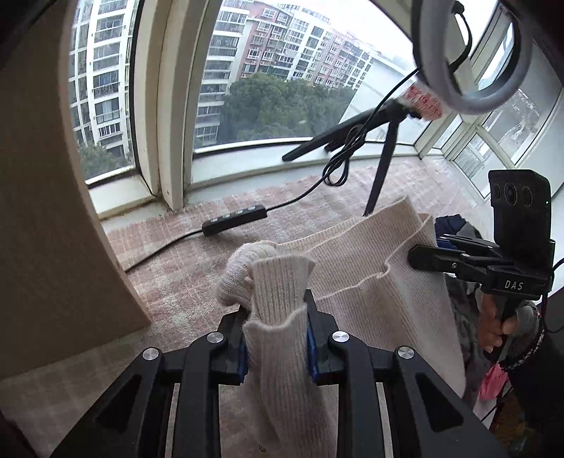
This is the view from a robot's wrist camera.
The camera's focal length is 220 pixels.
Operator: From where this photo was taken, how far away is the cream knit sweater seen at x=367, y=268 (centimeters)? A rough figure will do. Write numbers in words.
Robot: Sixteen centimetres
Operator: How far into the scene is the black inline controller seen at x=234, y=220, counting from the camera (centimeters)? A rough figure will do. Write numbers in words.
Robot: Twenty-one centimetres
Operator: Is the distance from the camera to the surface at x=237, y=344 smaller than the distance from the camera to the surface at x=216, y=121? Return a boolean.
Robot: True
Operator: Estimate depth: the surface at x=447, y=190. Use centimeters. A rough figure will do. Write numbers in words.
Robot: Sixty-one centimetres
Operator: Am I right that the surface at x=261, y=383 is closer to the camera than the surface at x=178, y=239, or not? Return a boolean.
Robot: True
